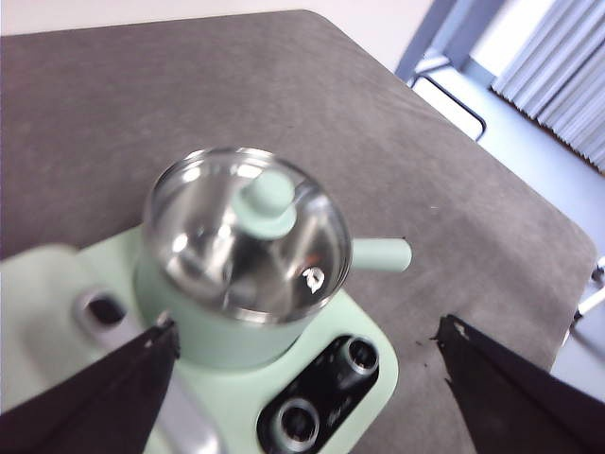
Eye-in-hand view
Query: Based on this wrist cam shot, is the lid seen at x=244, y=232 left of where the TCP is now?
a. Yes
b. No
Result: a. Yes
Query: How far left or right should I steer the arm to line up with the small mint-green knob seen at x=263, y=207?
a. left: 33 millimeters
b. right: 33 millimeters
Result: a. left: 33 millimeters
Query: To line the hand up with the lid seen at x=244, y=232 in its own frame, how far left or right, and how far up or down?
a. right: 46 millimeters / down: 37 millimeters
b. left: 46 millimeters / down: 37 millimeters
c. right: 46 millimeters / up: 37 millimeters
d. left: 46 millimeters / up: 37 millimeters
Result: b. left: 46 millimeters / down: 37 millimeters
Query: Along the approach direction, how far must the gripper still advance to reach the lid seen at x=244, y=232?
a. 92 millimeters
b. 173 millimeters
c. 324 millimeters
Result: b. 173 millimeters
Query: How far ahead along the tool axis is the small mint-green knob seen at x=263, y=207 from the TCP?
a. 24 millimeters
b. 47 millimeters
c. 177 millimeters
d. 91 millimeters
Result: c. 177 millimeters
